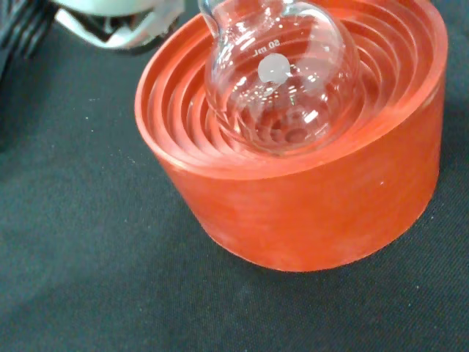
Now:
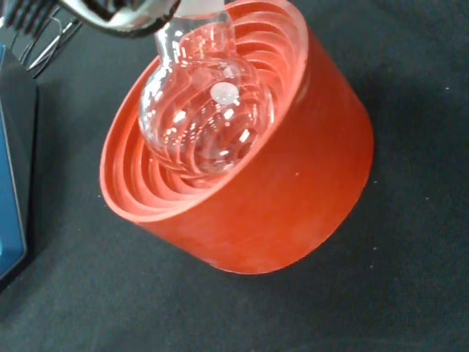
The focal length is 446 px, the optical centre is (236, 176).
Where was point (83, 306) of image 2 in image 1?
[38, 232]
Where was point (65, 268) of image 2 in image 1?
[25, 182]
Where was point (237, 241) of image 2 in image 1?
[279, 230]
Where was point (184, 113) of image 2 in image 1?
[263, 66]
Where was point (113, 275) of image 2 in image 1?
[86, 210]
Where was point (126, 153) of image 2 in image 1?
[167, 85]
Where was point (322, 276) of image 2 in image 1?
[349, 296]
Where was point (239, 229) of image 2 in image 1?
[292, 218]
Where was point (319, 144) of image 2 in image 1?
[413, 159]
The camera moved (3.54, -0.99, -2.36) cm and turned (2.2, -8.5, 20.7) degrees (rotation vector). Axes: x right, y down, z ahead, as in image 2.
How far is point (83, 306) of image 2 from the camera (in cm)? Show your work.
In image 1: (38, 232)
Lens distortion: small
Corrected for the turn = (38, 232) rotated by (-2.2, 8.5, -20.7) degrees = (144, 298)
Shift in x = 144 − 83 = 61 px
Pixels from centre = 144 − 236 = -92 px
Depth = (focal length × move right − pixels from centre × move ahead) / shift = (446 × 3.54 − (-92) × (-2.36)) / 61 = (1578.84 − 217.12) / 61 = 1361.72 / 61 = 22.3 cm
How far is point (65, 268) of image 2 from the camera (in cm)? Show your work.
In image 1: (25, 182)
Lens distortion: small
Corrected for the turn = (25, 182) rotated by (-2.2, 8.5, -20.7) degrees = (117, 257)
Shift in x = 117 − 65 = 52 px
Pixels from centre = 117 − 236 = -119 px
Depth = (focal length × move right − pixels from centre × move ahead) / shift = (446 × 3.54 − (-119) × (-2.36)) / 52 = (1578.84 − 280.84) / 52 = 1298 / 52 = 25.0 cm
